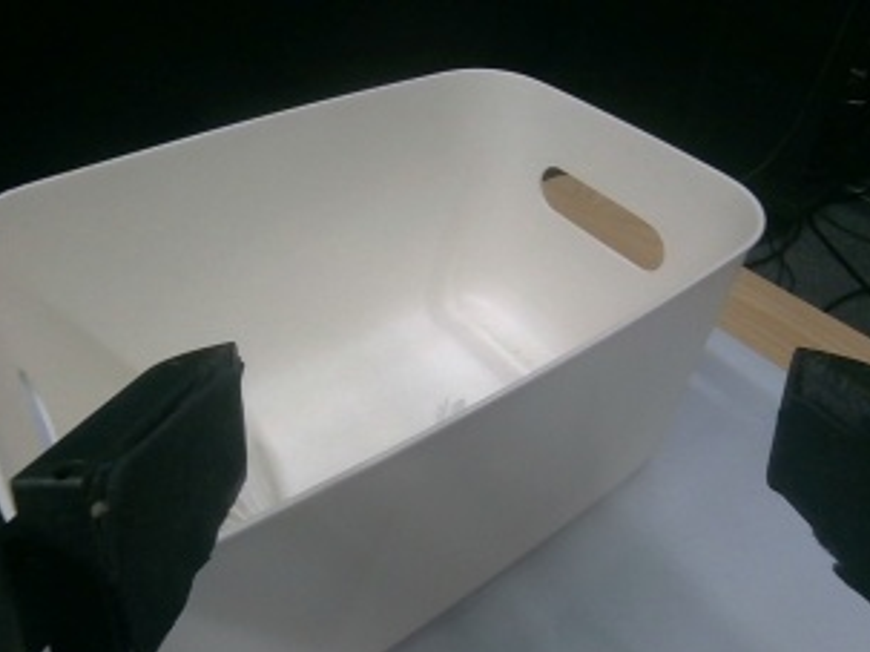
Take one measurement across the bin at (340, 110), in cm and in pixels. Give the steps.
True span ≈ 22.4 cm
Edges: (308, 106), (450, 603)
Span in pixels = √((450 − 308)² + (603 − 106)²) = 517 px
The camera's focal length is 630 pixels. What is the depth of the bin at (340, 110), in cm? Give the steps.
Depth = focal length × true span ÷ span in pixels = 630 × 22.4 ÷ 517 = 27.3 cm
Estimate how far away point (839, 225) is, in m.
1.571
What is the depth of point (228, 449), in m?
0.083
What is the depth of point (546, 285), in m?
0.354
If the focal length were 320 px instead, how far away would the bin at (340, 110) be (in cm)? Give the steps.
Depth = focal length × true span ÷ span in pixels = 320 × 22.4 ÷ 517 = 13.9 cm
